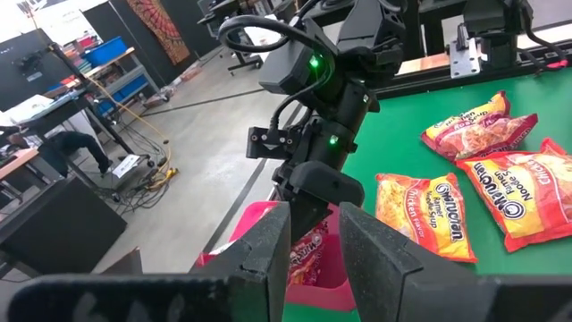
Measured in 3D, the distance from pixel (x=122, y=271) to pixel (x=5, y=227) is 777 mm.
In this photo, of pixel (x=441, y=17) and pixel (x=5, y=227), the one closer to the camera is pixel (x=441, y=17).
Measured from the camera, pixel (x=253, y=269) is 59 mm away.
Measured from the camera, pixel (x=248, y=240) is 74 mm away.
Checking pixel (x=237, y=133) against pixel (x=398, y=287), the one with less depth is pixel (x=398, y=287).
